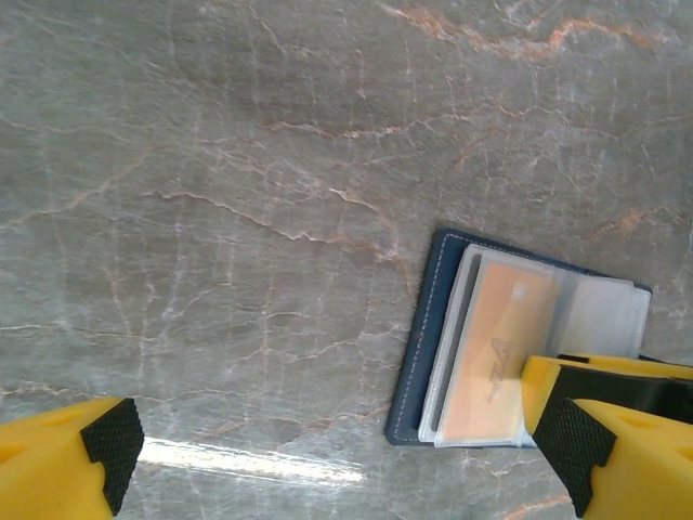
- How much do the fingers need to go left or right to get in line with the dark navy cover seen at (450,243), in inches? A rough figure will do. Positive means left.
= -2
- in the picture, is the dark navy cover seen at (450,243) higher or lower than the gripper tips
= Higher
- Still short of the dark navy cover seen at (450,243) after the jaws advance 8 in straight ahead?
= Nope
